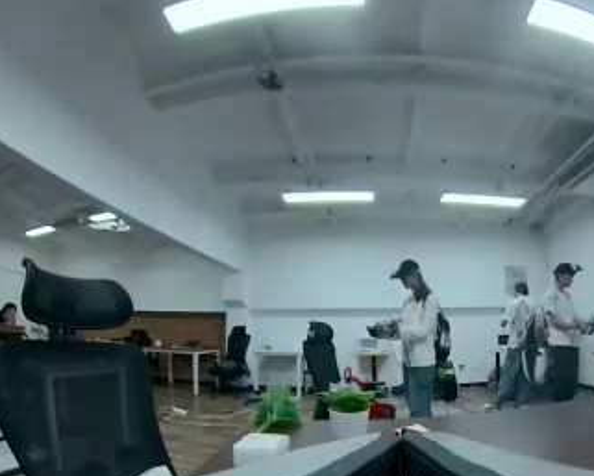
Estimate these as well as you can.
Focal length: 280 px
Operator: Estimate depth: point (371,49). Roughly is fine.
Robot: Looks like 8 feet.
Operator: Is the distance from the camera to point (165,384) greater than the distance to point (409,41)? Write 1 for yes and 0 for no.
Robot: 1
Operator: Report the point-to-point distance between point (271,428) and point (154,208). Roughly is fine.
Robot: Best guess: 10 feet.
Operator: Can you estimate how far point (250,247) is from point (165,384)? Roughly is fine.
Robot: About 10 feet apart.
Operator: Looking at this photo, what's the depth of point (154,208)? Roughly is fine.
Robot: Point (154,208) sits about 11 feet away.
